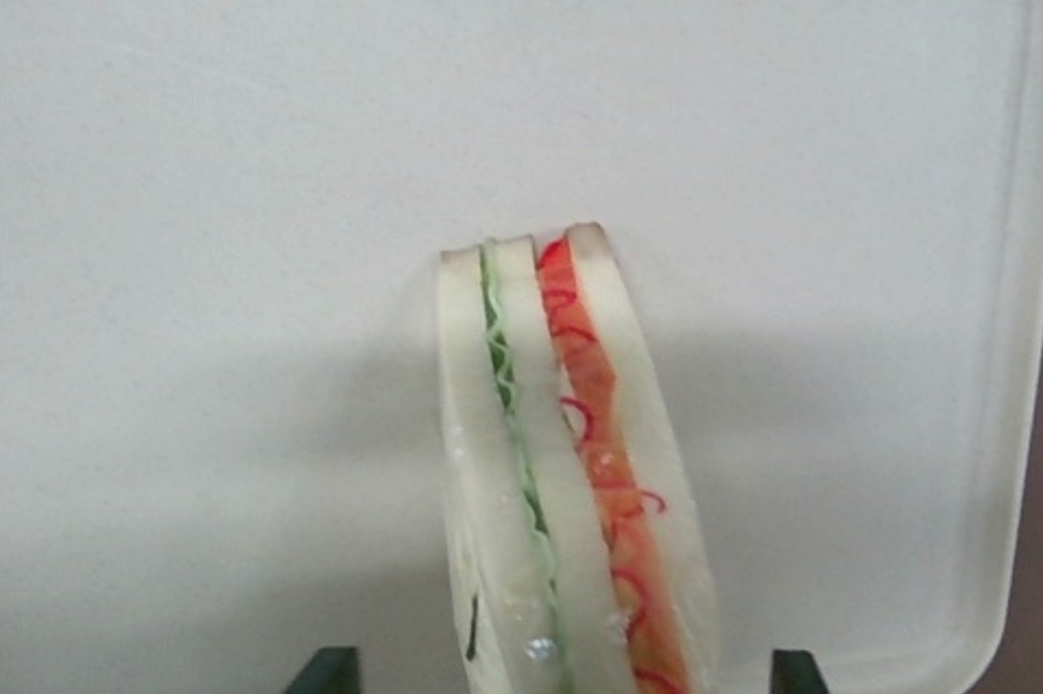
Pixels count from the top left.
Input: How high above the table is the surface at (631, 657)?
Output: approx. 0.092 m
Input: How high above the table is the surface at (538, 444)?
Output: approx. 0.060 m
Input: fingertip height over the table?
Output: approx. 0.096 m
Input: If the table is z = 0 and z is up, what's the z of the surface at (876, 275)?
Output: approx. 0.000 m
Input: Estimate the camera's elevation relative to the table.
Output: approx. 0.240 m
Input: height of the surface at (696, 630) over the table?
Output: approx. 0.089 m
